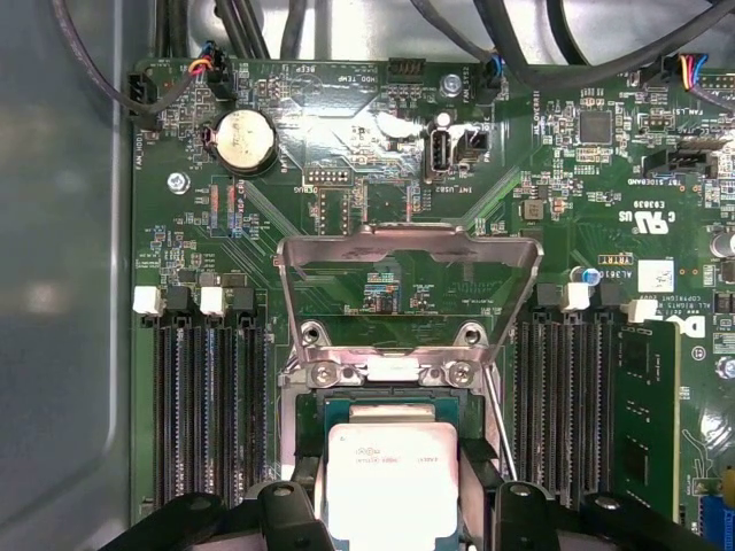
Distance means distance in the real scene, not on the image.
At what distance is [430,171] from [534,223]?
0.140ft

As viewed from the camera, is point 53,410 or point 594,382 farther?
point 594,382

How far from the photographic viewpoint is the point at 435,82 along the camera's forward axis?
16.0cm

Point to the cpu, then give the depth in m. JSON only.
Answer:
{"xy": [391, 482], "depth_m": 0.145}

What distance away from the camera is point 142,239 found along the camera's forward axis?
6.20 inches

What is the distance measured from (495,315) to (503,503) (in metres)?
0.07

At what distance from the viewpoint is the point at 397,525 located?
0.478 feet

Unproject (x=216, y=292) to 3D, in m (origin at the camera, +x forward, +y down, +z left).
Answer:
(0.141, 0.003, 0.047)

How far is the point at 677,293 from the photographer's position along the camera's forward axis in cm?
16.2

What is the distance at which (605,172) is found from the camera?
0.530ft

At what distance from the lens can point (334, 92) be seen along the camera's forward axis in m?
0.16

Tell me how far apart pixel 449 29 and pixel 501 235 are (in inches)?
2.82

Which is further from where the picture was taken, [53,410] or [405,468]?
[405,468]

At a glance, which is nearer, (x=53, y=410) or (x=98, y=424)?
(x=53, y=410)

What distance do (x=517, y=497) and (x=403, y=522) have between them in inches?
2.27

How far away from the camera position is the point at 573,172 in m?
0.16

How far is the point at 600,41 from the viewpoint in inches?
6.88

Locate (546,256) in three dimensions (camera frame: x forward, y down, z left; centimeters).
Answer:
(16.1, -0.9, -6.4)
